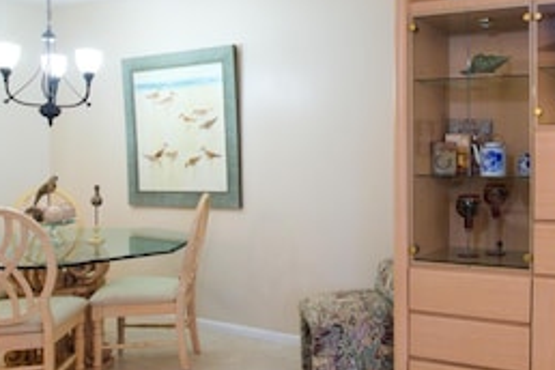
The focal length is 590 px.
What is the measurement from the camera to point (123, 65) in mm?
4797

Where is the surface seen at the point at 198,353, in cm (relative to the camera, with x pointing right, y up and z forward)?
(-44, -105, 393)

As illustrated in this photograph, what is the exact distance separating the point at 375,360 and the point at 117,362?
5.56 feet

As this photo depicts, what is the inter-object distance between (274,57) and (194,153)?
3.08 feet

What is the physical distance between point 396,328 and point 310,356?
589 millimetres

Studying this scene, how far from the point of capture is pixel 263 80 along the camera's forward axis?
403 centimetres

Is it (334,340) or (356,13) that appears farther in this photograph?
(356,13)

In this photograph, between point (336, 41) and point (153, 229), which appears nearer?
point (336, 41)

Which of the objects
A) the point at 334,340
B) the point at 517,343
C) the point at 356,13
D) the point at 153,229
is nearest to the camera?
the point at 517,343

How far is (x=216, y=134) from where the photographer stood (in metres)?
4.29

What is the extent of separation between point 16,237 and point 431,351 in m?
2.02

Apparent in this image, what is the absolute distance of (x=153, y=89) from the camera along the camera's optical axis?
463cm

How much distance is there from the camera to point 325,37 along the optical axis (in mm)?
3709

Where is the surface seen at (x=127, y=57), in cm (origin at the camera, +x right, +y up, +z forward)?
(-104, 95, 479)

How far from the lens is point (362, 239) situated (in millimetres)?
3597

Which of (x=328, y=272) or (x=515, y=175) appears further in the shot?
(x=328, y=272)

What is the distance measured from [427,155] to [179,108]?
83.9 inches

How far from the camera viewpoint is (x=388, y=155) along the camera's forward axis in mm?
3464

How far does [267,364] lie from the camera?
3.66 metres

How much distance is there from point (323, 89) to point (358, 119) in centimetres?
32

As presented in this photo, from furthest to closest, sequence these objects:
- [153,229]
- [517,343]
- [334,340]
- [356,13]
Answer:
[153,229] → [356,13] → [334,340] → [517,343]

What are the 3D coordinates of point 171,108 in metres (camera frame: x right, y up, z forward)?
(-0.70, 0.55, 4.53)

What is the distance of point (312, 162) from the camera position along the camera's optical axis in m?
3.81
